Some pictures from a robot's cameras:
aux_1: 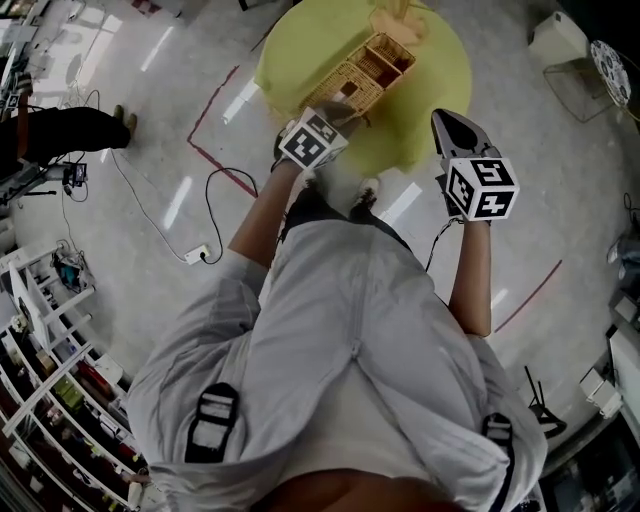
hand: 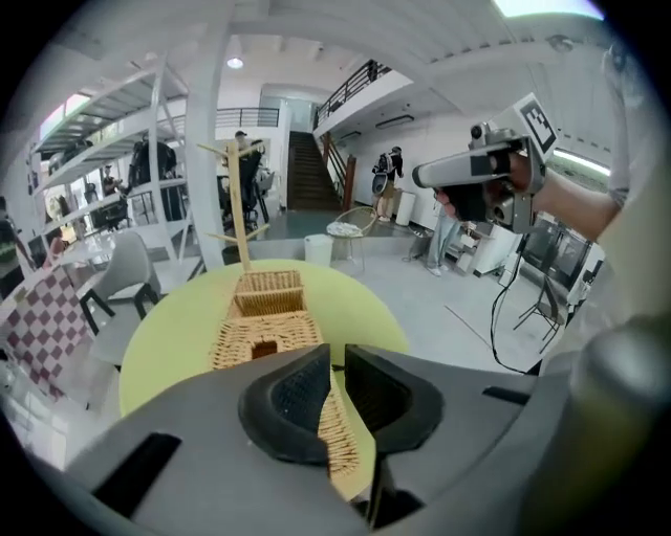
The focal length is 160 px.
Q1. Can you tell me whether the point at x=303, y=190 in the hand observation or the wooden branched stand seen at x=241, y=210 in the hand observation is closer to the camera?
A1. It looks like the wooden branched stand seen at x=241, y=210 in the hand observation is nearer.

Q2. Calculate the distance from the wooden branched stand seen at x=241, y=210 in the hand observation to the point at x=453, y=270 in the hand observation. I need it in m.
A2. They're about 2.92 metres apart.

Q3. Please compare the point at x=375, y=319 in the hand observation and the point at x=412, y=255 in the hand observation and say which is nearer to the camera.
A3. The point at x=375, y=319 in the hand observation is in front.

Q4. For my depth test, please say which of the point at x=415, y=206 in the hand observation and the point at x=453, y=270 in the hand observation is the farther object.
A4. The point at x=415, y=206 in the hand observation is farther.

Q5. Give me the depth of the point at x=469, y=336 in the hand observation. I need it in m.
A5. 1.16 metres or so.

